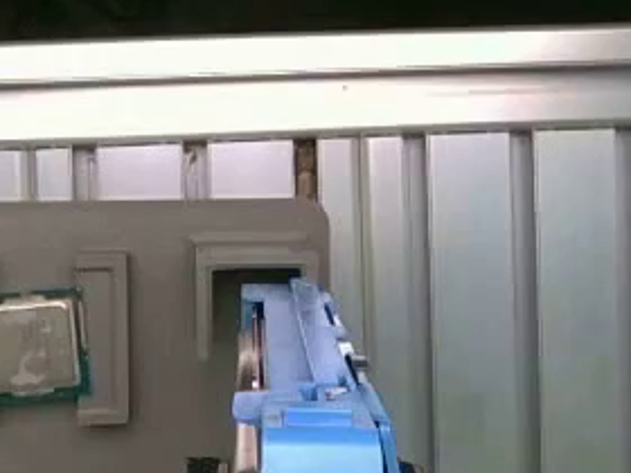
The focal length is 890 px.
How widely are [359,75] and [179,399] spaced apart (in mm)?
133

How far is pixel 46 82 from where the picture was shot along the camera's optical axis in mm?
310

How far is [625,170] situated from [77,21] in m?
0.908

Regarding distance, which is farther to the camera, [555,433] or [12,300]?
[555,433]

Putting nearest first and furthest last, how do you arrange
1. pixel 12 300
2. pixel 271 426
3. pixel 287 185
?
pixel 271 426
pixel 12 300
pixel 287 185

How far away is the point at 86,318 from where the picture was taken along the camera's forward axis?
30.4 cm

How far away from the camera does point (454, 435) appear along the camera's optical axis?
0.342 metres

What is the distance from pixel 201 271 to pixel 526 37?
147mm

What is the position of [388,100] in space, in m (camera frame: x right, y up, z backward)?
(0.026, 0.050, -0.326)

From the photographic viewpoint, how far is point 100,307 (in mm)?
304

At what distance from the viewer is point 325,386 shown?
164mm

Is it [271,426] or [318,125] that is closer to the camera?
[271,426]

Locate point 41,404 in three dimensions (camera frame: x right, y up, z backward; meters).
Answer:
(-0.096, -0.059, -0.313)

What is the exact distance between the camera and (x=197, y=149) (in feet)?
1.050

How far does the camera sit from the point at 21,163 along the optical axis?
0.312 metres

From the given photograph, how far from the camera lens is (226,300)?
1.038 ft

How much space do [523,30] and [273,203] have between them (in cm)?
11.3

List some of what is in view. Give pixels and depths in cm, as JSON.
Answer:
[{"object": "disk", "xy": [321, 465], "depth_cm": 13.0}]
